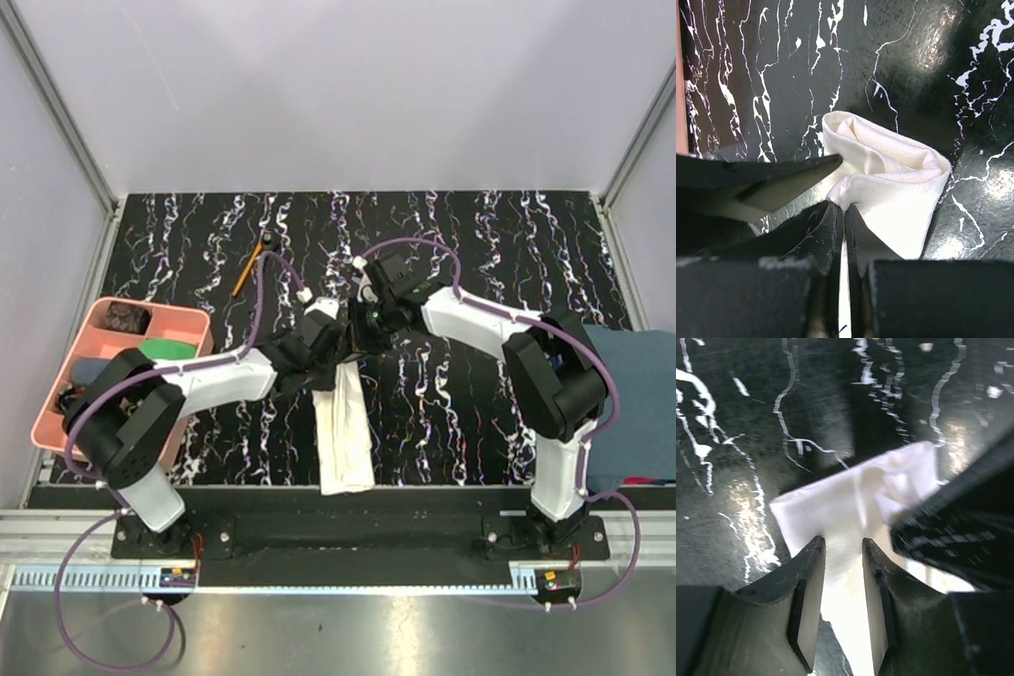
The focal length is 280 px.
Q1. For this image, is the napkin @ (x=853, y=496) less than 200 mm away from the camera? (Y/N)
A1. Y

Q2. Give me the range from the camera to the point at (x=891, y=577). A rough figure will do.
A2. 90 mm

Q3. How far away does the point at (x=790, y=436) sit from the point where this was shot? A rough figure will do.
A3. 151 mm

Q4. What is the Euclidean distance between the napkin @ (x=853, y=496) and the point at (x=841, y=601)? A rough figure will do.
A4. 68 mm

